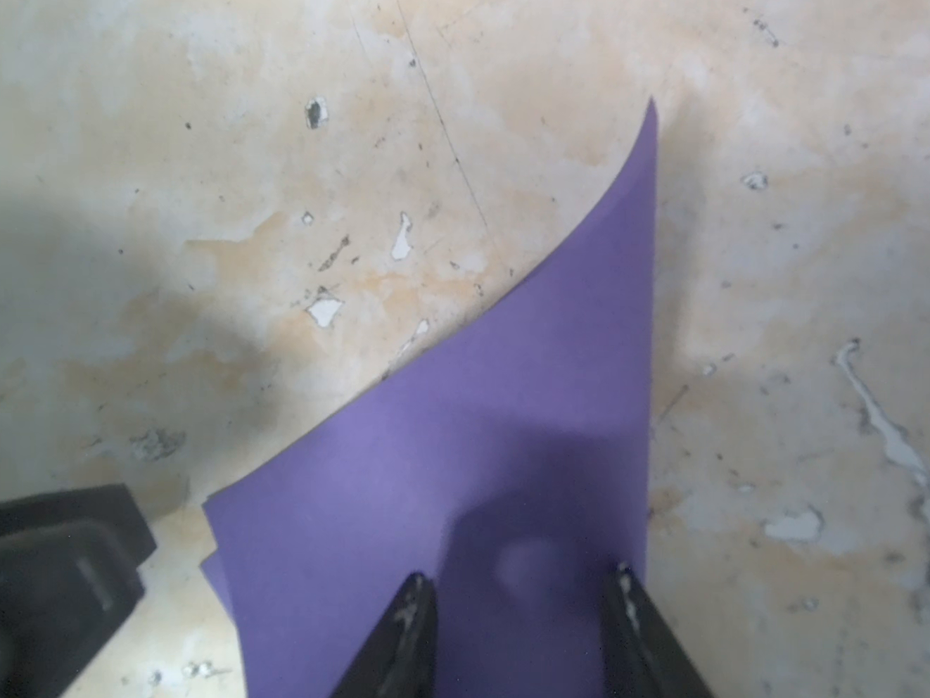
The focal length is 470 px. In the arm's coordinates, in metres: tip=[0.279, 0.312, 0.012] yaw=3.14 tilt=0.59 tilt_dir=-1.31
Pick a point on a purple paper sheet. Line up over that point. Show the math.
Purple paper sheet: at (473, 476)
Spot straight below the gripper: (509, 593)
Gap right in the picture ~ -0.008 m
Gap up in the picture ~ 0.022 m
Picture right, in the arm's axes = (cos(yaw), sin(yaw)) = (cos(3.14), sin(3.14)) = (-1.000, 0.002)
Picture up, in the arm's axes = (-sin(yaw), cos(yaw)) = (-0.002, -1.000)
Move = gap right * picture right + gap up * picture up = -0.008 * (-1.000, 0.002) + 0.022 * (-0.002, -1.000) = (0.008, -0.022) m
Target = tip + move = (0.279, 0.312) + (0.008, -0.022) = (0.287, 0.290) m
Distance to move = sqrt(0.008**2 + (-0.022)**2) = 0.023 m
Lined up to begin with (within 0.02 m)? 0.023 >= 0.02, so no
